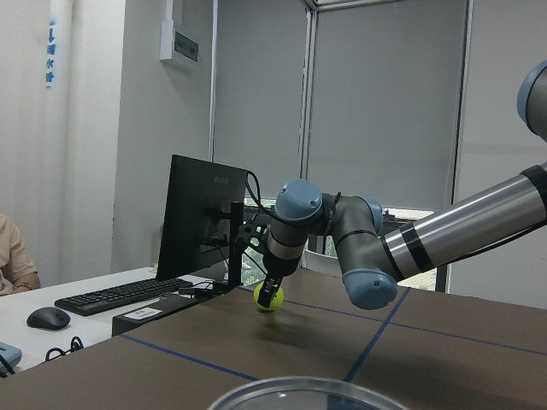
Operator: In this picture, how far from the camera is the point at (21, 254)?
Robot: 161.9 cm.
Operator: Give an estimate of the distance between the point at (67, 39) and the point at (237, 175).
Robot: Somewhere around 170.0 cm.
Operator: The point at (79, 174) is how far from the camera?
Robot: It's about 233.1 cm away.
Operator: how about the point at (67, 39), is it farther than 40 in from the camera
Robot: yes
